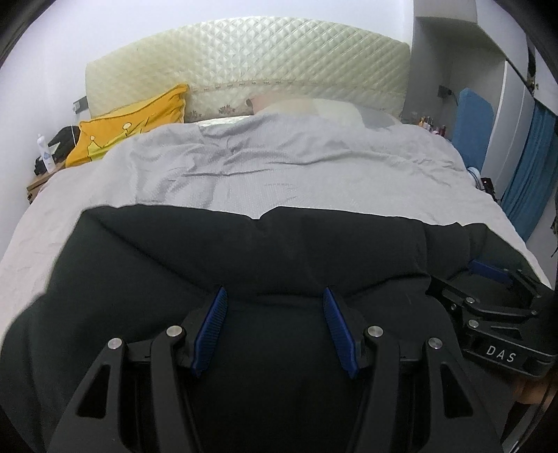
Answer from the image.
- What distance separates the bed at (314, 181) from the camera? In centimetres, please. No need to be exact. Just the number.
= 44
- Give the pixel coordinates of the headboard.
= (251, 59)
